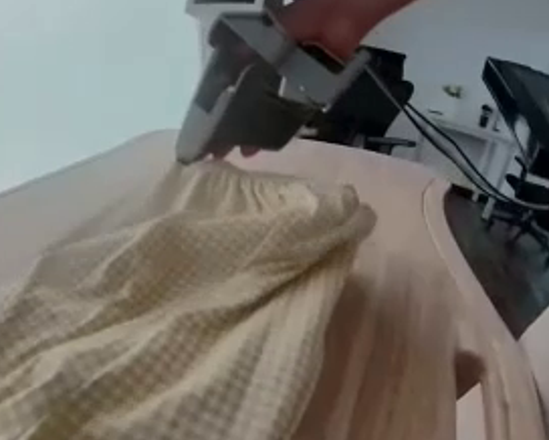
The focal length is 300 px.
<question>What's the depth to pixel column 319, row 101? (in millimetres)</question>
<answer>About 264 millimetres</answer>
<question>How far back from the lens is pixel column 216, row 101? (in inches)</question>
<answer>About 10.5 inches</answer>
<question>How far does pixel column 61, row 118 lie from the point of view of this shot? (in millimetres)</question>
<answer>About 878 millimetres</answer>
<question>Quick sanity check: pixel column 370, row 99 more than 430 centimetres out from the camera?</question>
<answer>No</answer>
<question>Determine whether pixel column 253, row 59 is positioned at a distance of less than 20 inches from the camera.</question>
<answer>Yes</answer>
